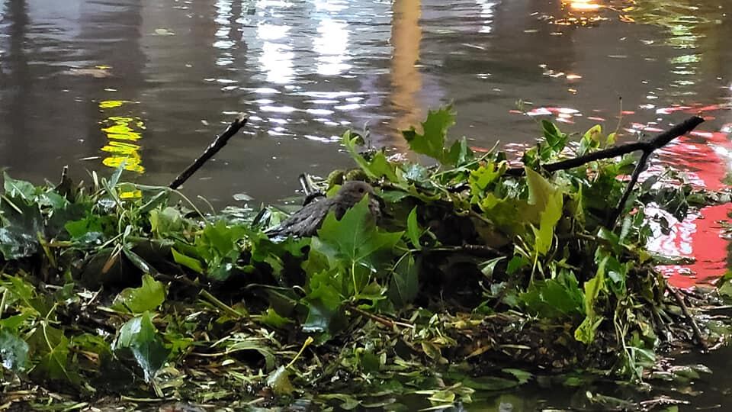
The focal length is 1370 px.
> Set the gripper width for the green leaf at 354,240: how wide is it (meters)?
0.14 meters
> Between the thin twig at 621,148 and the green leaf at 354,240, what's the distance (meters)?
0.52 meters
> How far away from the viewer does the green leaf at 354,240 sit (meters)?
2.42 meters
